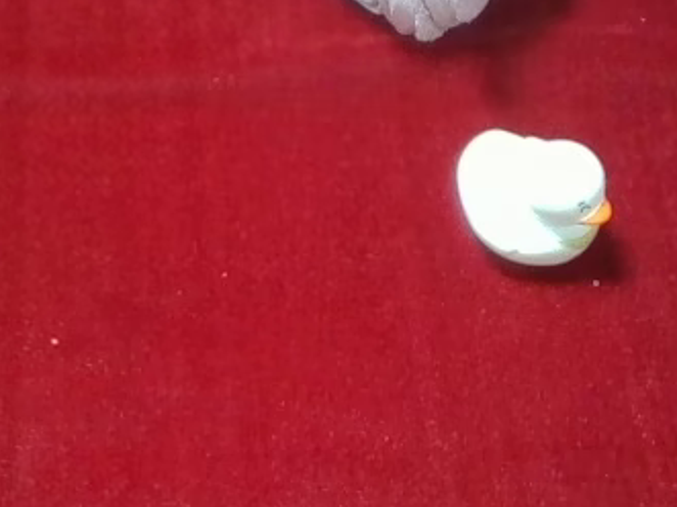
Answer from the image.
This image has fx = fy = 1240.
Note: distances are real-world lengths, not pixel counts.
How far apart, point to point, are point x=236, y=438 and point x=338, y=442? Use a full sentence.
As the crow flies, point x=236, y=438 to point x=338, y=442 is 3.2 cm.

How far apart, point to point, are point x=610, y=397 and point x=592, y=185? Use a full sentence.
As the crow flies, point x=610, y=397 to point x=592, y=185 is 6.8 cm.

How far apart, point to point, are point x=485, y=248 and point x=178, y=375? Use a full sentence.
As the crow flies, point x=485, y=248 to point x=178, y=375 is 11.2 cm.

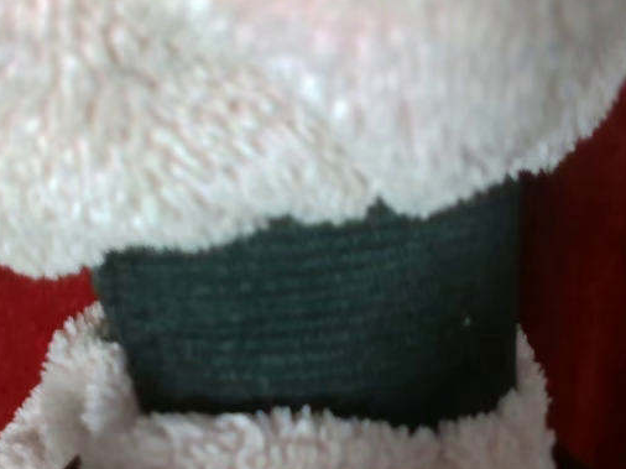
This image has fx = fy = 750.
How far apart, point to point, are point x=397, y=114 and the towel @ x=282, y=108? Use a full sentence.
As the crow flies, point x=397, y=114 to the towel @ x=282, y=108 is 1.0 cm.

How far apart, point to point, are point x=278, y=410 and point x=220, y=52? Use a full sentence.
As the crow flies, point x=278, y=410 to point x=220, y=52 is 3.6 cm.

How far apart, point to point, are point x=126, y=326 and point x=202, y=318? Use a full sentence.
As the crow flies, point x=126, y=326 to point x=202, y=318 is 0.9 cm.

